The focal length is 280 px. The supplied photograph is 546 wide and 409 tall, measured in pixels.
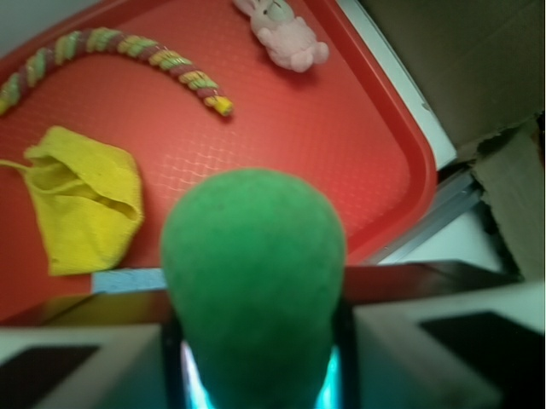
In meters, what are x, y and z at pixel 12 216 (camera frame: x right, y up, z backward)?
(-0.195, -0.007, -0.207)

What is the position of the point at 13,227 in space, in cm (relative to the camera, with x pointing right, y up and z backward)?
(-19.4, -1.5, -20.6)

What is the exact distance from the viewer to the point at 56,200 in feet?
0.608

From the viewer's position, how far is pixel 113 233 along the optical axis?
19.3 centimetres

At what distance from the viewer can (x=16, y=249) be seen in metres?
0.206

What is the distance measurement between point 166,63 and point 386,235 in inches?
8.94

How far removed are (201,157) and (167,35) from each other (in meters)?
0.112

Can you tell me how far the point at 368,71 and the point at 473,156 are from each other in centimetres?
12.6

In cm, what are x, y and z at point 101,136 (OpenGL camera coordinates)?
(-12.7, 5.8, -22.0)

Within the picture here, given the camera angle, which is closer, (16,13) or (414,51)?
(16,13)

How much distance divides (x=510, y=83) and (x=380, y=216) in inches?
5.67

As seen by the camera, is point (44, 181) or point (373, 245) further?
point (373, 245)

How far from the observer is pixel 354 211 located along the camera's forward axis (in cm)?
24.2

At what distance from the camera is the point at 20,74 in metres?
0.207

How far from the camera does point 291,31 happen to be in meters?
0.216

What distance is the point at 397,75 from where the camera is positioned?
264mm

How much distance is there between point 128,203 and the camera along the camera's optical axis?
0.194 metres

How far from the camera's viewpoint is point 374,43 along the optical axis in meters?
0.263

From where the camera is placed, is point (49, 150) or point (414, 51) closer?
point (49, 150)

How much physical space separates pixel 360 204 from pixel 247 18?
0.640ft

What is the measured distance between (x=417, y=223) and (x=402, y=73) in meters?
0.146
